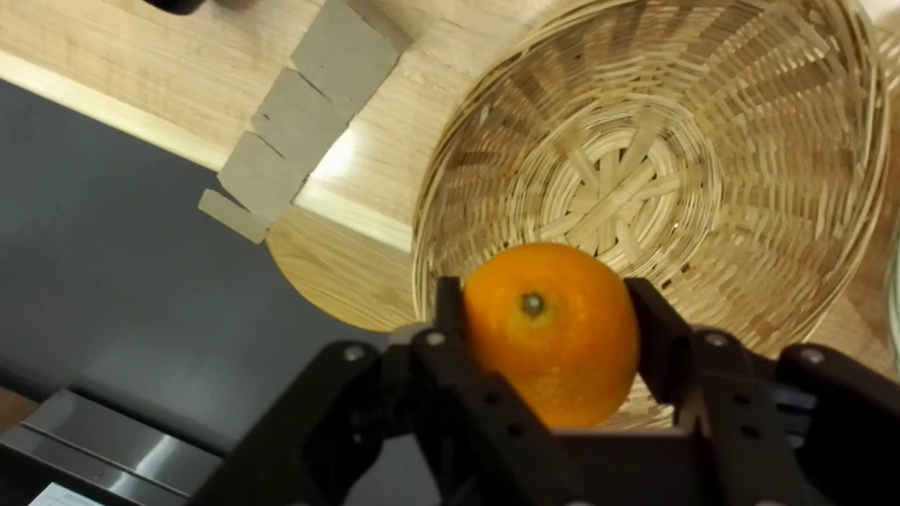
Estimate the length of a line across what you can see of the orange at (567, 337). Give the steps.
Physical size: about 5.4 cm
Edges: (486, 261), (628, 393)
Size in pixels = sqrt((628 - 486)^2 + (393 - 261)^2) = 194 px
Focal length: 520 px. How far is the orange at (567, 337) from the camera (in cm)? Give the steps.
Depth = focal length * physical size / size in pixels = 520 * 5.4 / 194 = 14.5 cm
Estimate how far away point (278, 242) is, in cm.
71.8
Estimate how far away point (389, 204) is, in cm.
30.0
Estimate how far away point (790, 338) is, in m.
0.226
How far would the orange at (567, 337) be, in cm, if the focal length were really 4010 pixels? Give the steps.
Depth = focal length * physical size / size in pixels = 4010 * 5.4 / 194 = 111.6 cm
